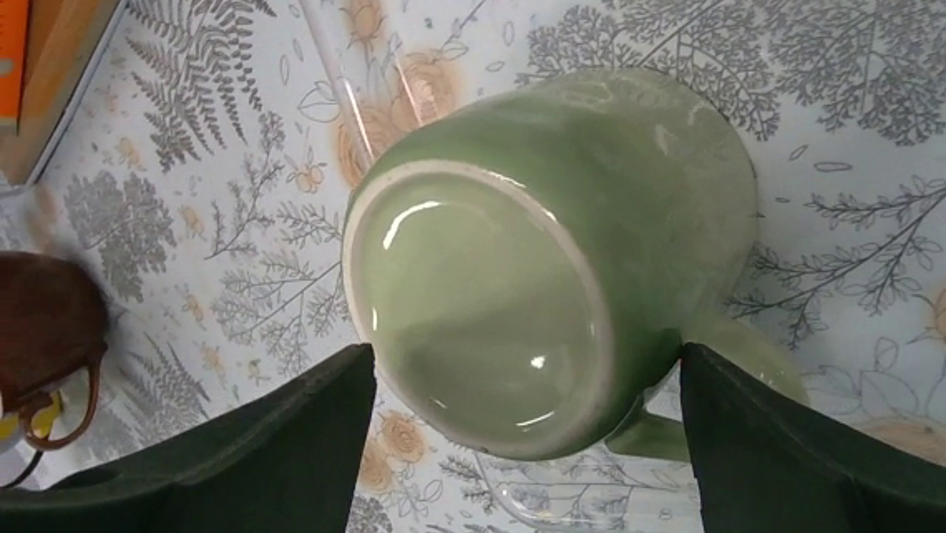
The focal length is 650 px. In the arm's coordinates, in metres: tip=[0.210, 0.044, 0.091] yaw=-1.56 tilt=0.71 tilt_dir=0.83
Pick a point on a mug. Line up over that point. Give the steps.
Mug: at (555, 234)
Where the gripper would land: (525, 355)
Gap right in the picture: about 0.013 m
Gap up in the picture: about 0.036 m
Picture right, in the arm's axes = (cos(yaw), sin(yaw)) = (cos(-1.56), sin(-1.56)) = (0.011, -1.000)
Picture up, in the arm's axes = (-sin(yaw), cos(yaw)) = (1.000, 0.011)
Move = gap right * picture right + gap up * picture up = 0.013 * (0.011, -1.000) + 0.036 * (1.000, 0.011) = (0.036, -0.013) m
Target = tip + move = (0.210, 0.044) + (0.036, -0.013) = (0.246, 0.031) m
Length of the move = sqrt(0.036^2 + (-0.013)^2) = 0.038 m
Already lined up (within 0.02 m)? 0.038 >= 0.02, so no
